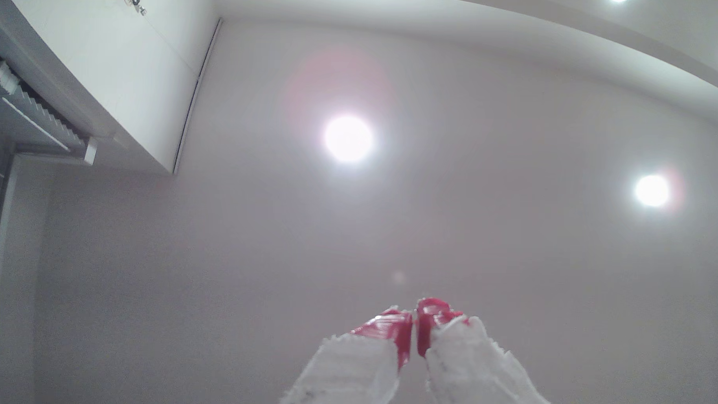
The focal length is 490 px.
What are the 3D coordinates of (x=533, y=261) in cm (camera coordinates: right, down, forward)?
(56.9, 19.5, 149.6)

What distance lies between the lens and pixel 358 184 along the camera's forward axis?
1.543 m

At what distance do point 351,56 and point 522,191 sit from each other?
767 millimetres

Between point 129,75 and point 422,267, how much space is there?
1.033 metres

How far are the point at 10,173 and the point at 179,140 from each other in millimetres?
673

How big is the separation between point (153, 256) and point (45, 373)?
0.683 meters

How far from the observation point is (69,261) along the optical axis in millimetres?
1415

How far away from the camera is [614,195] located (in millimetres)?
1583

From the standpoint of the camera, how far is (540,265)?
58.72 inches

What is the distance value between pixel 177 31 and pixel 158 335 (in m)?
0.957

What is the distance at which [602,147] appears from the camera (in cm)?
163.7

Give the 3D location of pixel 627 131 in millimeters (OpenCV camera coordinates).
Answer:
(1080, -295, 1670)

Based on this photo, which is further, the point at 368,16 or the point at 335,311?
the point at 368,16

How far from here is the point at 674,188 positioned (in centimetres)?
161.4

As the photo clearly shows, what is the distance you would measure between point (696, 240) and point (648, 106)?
0.622 m

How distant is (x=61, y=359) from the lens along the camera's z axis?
1.308 m

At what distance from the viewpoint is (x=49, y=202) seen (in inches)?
57.92

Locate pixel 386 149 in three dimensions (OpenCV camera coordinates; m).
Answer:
(0.090, -0.172, 1.582)

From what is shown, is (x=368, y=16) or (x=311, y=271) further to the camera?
(x=368, y=16)

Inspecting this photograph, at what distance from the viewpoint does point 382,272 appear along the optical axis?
146.6 cm
